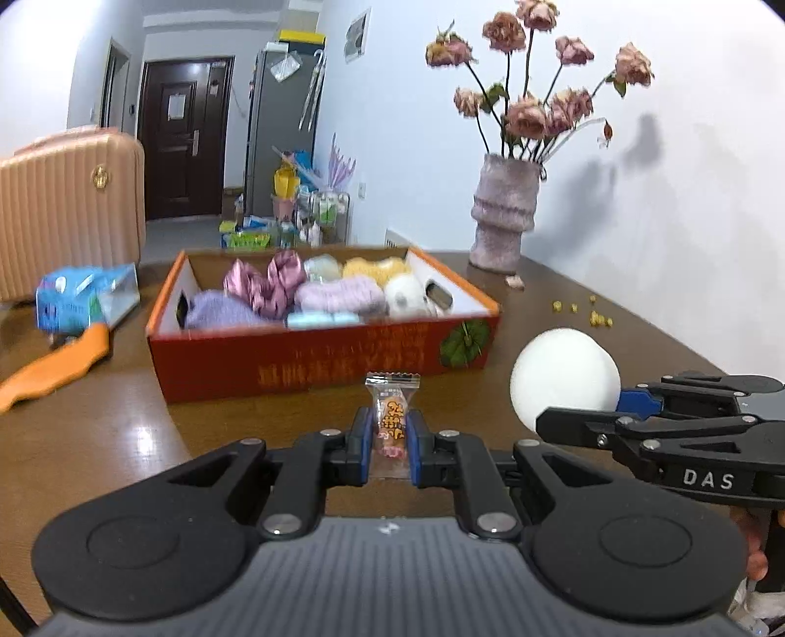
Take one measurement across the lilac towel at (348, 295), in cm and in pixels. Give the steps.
Physical size ≈ 10.2 cm
Edge pixels: (295, 295), (383, 295)
Size in pixels = 383 - 295 = 88 px
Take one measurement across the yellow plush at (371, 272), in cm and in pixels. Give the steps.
Physical size ≈ 8.7 cm
Edge pixels: (342, 273), (409, 272)
Size in pixels = √((409 - 342)² + (273 - 272)²) = 67 px
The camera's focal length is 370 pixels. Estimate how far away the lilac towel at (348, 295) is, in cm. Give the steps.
Depth = focal length · physical size / size in pixels = 370 · 10.2 / 88 = 42.9 cm
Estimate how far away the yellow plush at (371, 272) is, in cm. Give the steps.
Depth = focal length · physical size / size in pixels = 370 · 8.7 / 67 = 48.0 cm
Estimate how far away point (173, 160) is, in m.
3.53
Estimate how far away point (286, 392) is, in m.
0.31
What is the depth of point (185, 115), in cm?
333.3
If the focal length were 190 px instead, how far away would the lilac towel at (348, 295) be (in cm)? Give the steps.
Depth = focal length · physical size / size in pixels = 190 · 10.2 / 88 = 22.0 cm
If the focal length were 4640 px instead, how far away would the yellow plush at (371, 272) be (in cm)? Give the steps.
Depth = focal length · physical size / size in pixels = 4640 · 8.7 / 67 = 602.5 cm
